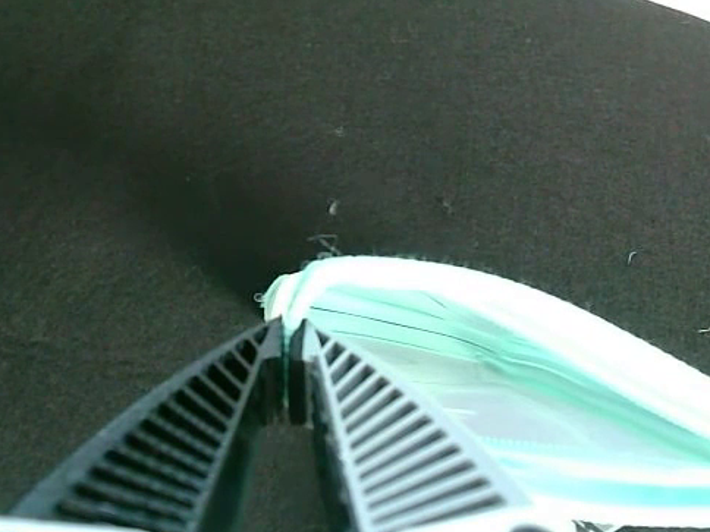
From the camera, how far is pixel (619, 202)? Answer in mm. The camera is 330 mm from pixel (619, 202).
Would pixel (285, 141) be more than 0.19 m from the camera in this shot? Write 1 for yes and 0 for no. 1
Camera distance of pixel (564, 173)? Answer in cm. Around 32.9 cm.
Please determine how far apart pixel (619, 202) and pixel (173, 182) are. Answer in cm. Roughly 21.6 cm.
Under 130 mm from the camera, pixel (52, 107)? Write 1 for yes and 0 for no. 0
